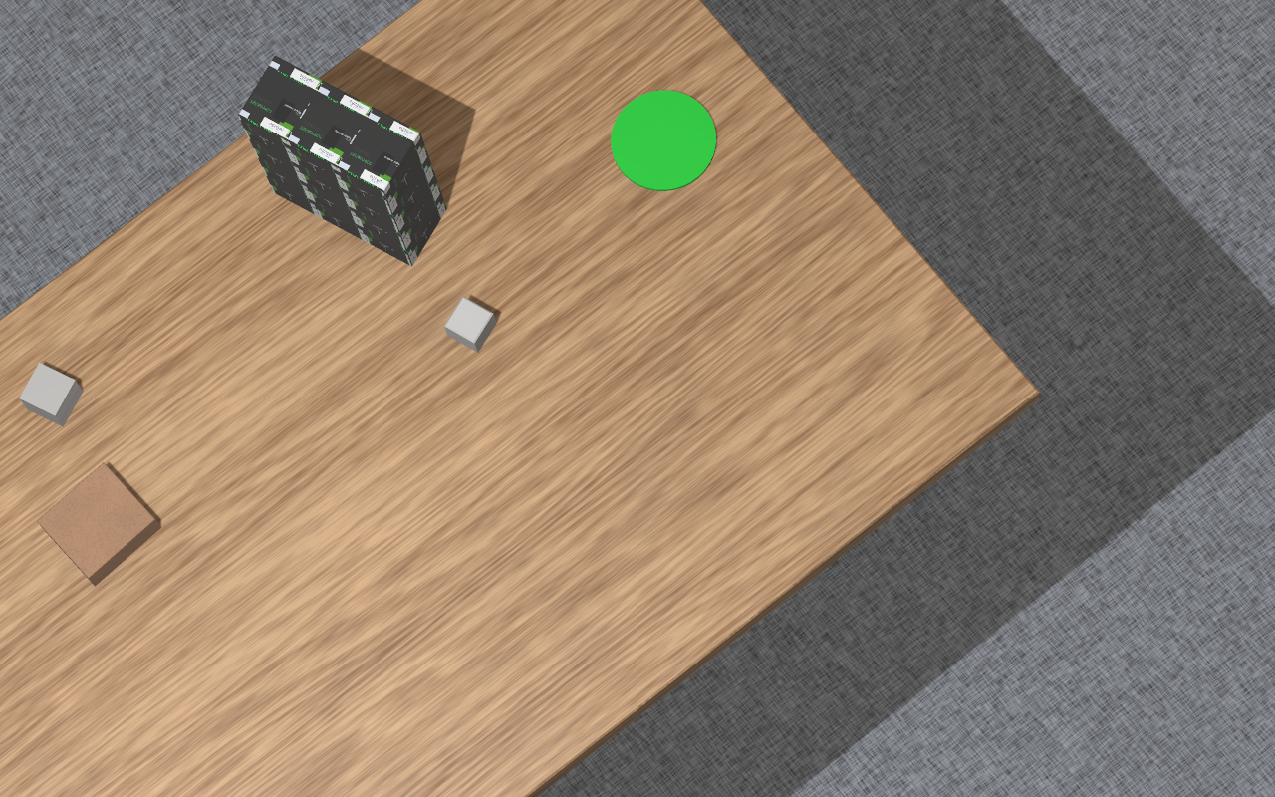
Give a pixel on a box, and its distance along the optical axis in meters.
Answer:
(344,160), 3.684 meters

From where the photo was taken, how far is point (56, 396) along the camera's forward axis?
150.71 inches

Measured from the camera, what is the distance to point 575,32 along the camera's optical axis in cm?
393.0

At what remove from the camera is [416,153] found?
146.11 inches

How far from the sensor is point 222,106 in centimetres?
492.6

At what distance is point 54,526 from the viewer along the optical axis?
3.800 meters

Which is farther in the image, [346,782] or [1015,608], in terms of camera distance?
[1015,608]

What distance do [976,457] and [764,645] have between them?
317 millimetres

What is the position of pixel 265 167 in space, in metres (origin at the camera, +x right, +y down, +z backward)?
(-0.334, -0.207, -3.831)

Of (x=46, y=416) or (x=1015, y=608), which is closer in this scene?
(x=46, y=416)

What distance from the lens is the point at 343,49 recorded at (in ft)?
16.191

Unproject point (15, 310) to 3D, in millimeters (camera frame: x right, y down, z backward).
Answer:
(-567, -80, -3892)

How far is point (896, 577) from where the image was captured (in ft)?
15.487

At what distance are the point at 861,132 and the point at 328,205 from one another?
3.829ft

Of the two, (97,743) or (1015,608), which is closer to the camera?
(97,743)

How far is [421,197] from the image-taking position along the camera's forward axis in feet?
12.449

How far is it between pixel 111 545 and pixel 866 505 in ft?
2.202

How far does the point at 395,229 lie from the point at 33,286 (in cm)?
120.3
